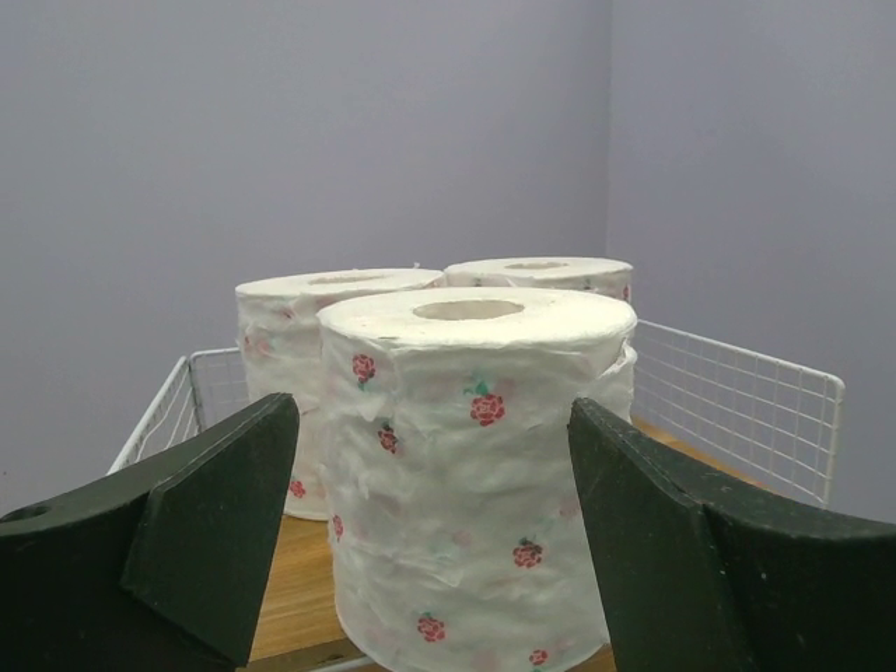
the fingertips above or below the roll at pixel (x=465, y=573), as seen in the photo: Above.
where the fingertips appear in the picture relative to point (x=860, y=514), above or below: Above.
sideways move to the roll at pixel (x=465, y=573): Right 10 millimetres.
